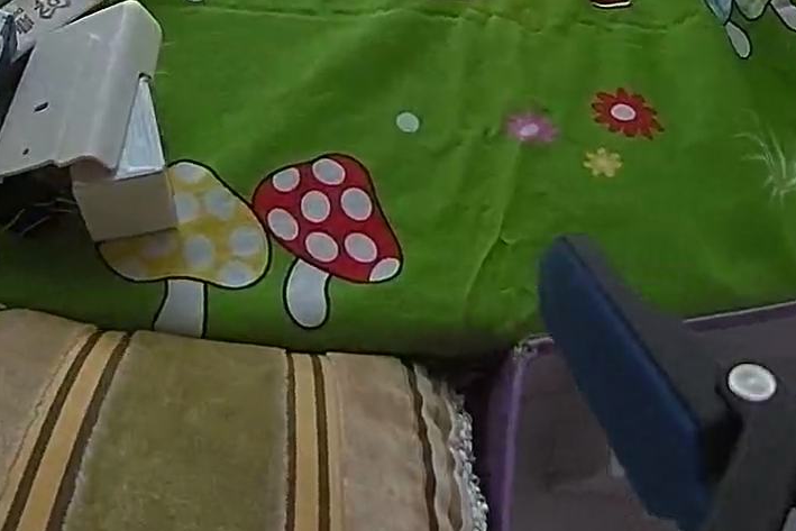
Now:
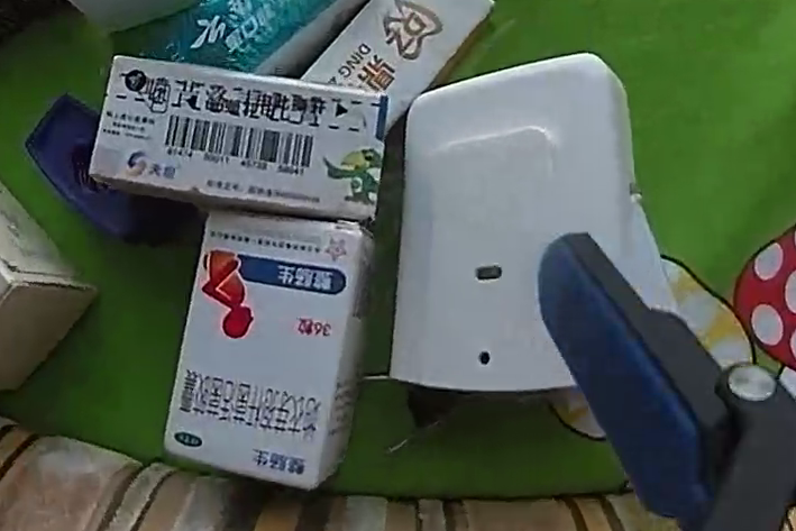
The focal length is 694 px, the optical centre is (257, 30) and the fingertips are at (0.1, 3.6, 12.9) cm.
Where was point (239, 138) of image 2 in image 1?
out of view
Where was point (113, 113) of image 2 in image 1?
out of view
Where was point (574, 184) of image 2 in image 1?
[100, 58]
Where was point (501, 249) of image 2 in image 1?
[51, 93]
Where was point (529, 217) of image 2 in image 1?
[72, 76]
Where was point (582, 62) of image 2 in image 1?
[127, 4]
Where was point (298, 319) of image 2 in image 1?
out of view
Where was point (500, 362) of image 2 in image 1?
[32, 153]
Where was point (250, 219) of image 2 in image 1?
out of view
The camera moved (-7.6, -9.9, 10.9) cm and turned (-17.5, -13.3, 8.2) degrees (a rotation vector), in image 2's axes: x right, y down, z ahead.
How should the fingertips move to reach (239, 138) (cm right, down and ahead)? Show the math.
In image 1: out of view, so can't triangulate
Depth by eye ≈ 17.2 cm
Right of the camera = (x - centre x) × depth / focal length = (239 - 257) × 17.2 / 694 = -0.4 cm
Down from the camera = (y - centre y) × depth / focal length = (138 - 30) × 17.2 / 694 = 2.7 cm
From the fingertips = (right, down, depth) - fingertips = (-0.4, 2.7, 17.2) - (0.1, 3.6, 12.9) = (-0.5, -0.9, 4.3) cm
Would closing now pinch that exact spot? no
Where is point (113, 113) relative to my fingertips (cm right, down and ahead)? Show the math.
In image 1: out of view, so can't triangulate
Depth by eye ≈ 17.5 cm
Right of the camera = (x - centre x) × depth / focal length = (113 - 257) × 17.5 / 694 = -3.6 cm
Down from the camera = (y - centre y) × depth / focal length = (113 - 30) × 17.5 / 694 = 2.1 cm
From the fingertips = (right, down, depth) - fingertips = (-3.6, 2.1, 17.5) - (0.1, 3.6, 12.9) = (-3.7, -1.5, 4.6) cm
Would closing now pinch that exact spot? no
